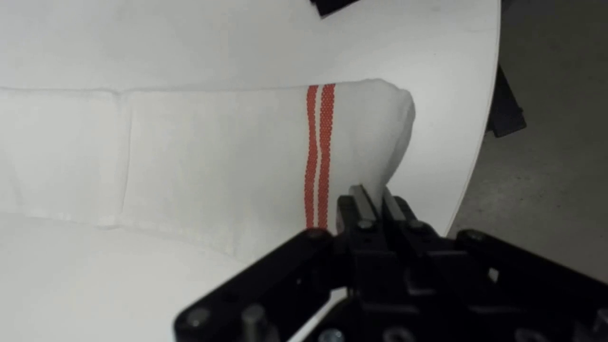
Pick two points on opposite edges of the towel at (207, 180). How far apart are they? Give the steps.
True size: about 15.2 cm
Edges: (205, 91), (209, 246)
Size in pixels = sqrt((209 - 205)^2 + (246 - 91)^2) = 155 px
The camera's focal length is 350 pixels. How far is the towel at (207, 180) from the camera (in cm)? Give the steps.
Depth = focal length * true size / size in pixels = 350 * 15.2 / 155 = 34.3 cm
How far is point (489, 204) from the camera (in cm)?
106.8
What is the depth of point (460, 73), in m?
0.285
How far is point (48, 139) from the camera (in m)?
0.390
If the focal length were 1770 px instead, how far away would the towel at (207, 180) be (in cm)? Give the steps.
Depth = focal length * true size / size in pixels = 1770 * 15.2 / 155 = 173.6 cm
